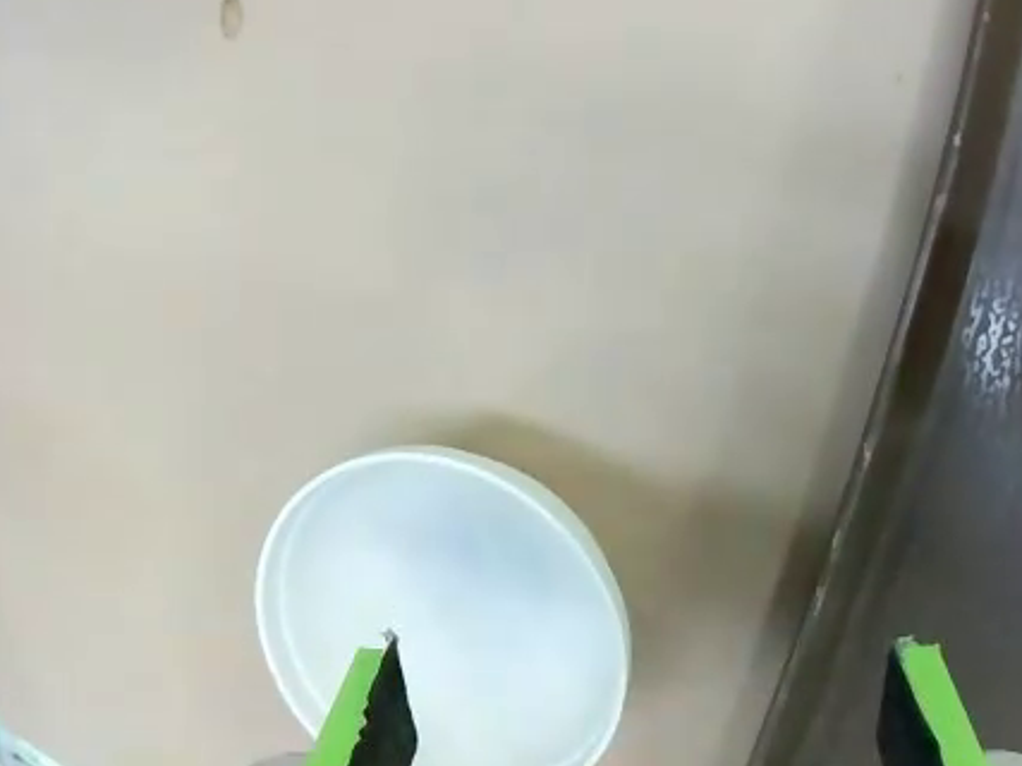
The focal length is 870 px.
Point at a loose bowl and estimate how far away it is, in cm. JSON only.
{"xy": [443, 633], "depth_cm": 28.4}
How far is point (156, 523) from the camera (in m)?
0.30
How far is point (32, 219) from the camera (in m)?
0.28
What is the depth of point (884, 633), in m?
0.25
